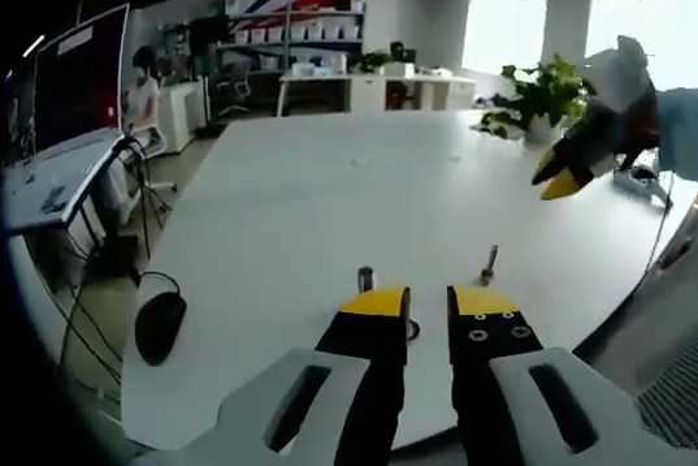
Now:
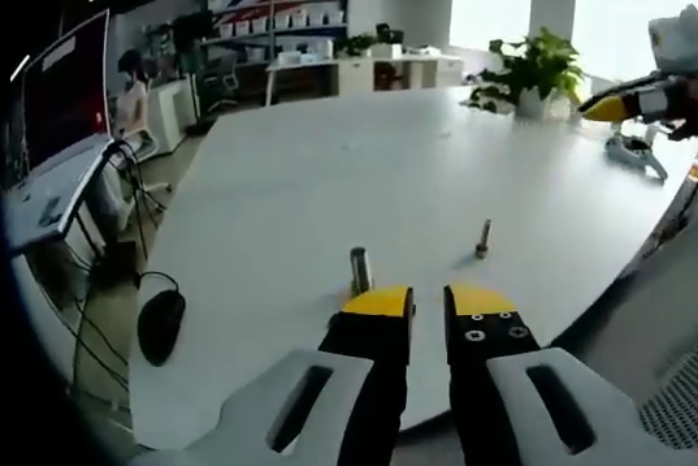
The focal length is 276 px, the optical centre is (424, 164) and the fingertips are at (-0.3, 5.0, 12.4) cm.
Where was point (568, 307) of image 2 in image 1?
[569, 332]
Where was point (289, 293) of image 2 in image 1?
[293, 304]
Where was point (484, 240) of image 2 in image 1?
[490, 265]
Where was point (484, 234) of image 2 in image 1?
[490, 260]
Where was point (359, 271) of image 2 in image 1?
[365, 288]
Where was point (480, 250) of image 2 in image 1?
[485, 275]
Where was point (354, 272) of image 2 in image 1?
[360, 289]
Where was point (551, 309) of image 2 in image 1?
[554, 334]
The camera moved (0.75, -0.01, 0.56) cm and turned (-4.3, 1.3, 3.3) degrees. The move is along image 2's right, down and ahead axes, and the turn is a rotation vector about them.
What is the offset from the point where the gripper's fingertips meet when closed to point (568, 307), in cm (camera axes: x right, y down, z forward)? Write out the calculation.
Match in image 1: (569, 332)
Lens distortion: too large to triangulate
Depth by eye ≈ 27.5 cm
Right of the camera ≈ 17.9 cm
Down from the camera ≈ 17.8 cm
Offset = (right, down, depth) - fingertips = (17.9, 17.8, 27.5) - (-0.3, 5.0, 12.4) = (18.2, 12.8, 15.1) cm
If I closed now, would that point be between the fingertips? no
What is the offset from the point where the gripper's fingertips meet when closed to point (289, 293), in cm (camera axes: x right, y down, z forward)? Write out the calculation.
Match in image 1: (293, 304)
Lens distortion: too large to triangulate
Depth by eye ≈ 28.1 cm
Right of the camera ≈ -16.5 cm
Down from the camera ≈ 15.8 cm
Offset = (right, down, depth) - fingertips = (-16.5, 15.8, 28.1) - (-0.3, 5.0, 12.4) = (-16.2, 10.8, 15.7) cm
If I closed now, would that point be between the fingertips? no
